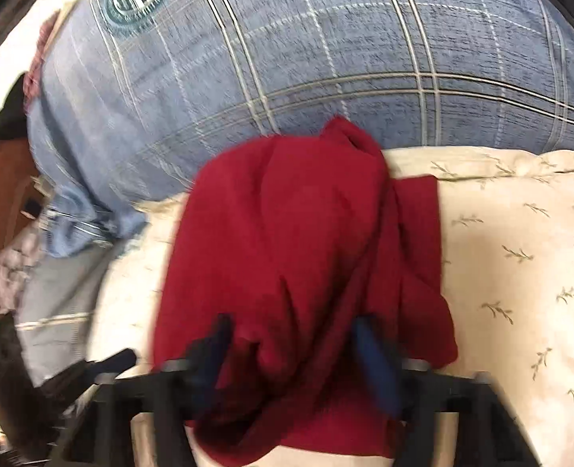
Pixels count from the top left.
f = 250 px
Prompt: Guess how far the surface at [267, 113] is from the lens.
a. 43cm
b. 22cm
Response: b. 22cm

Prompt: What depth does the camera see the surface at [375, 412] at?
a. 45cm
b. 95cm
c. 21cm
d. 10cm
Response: d. 10cm

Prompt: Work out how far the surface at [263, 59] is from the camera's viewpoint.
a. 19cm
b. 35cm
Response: a. 19cm

